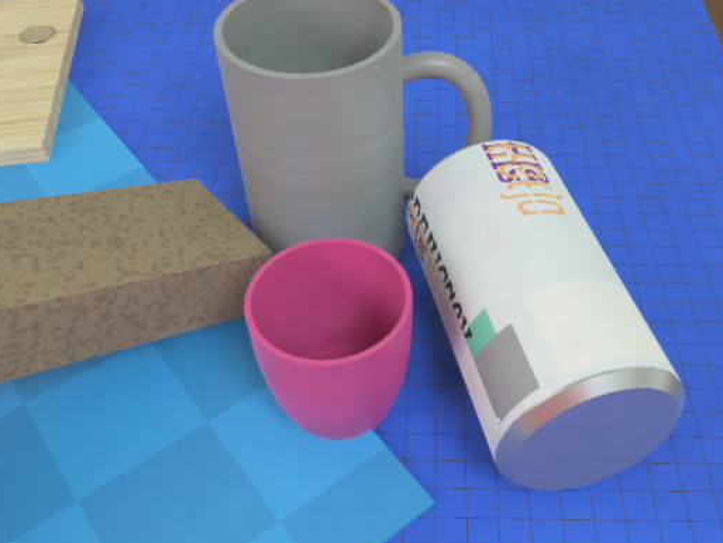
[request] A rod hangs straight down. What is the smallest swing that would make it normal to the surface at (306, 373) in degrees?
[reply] roughly 90°
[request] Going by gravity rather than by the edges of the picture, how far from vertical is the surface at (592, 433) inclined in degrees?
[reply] roughly 0°
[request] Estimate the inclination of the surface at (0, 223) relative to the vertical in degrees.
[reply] roughly 67°
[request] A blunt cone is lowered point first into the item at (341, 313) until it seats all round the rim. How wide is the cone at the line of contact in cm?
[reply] roughly 5.2 cm
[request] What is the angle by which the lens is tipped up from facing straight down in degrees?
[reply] roughly 42°
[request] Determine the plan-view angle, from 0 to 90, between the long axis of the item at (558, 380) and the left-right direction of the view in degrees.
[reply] roughly 78°
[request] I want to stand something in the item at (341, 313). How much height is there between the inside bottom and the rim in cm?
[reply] roughly 5.2 cm
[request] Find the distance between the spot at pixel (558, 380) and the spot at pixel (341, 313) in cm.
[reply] roughly 10.2 cm
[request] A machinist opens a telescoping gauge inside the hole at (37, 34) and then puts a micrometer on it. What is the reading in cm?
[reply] roughly 2.0 cm
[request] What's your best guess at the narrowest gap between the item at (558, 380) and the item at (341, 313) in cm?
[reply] roughly 1.4 cm
